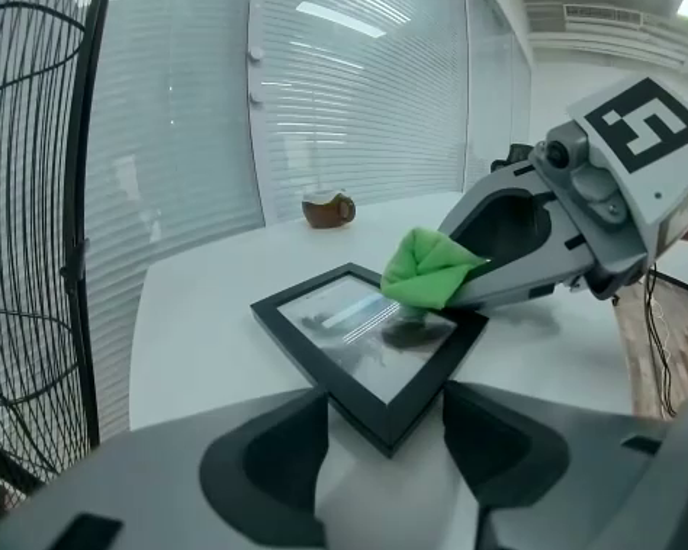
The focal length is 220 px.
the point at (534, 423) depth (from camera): 1.5 inches.
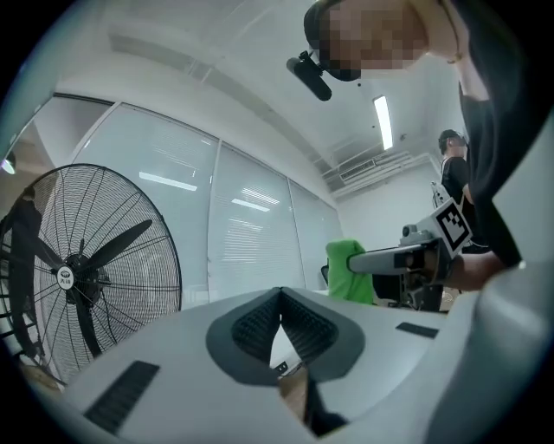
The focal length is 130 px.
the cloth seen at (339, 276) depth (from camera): 6.7 inches.
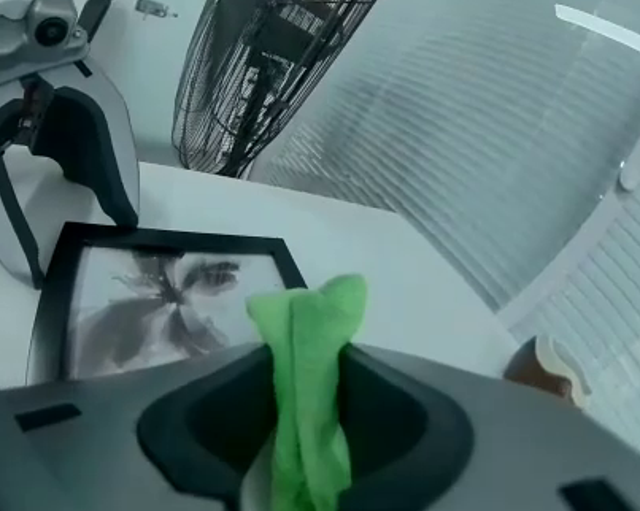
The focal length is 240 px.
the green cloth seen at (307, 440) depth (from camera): 3.3 inches.
